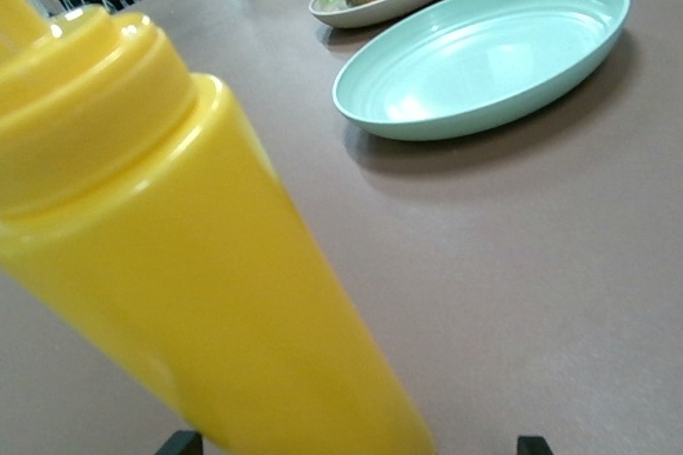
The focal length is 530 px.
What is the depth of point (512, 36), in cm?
38.1
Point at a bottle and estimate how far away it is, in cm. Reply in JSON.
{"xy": [190, 306], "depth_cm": 8.5}
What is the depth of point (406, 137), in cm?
30.9
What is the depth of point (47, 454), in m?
0.246
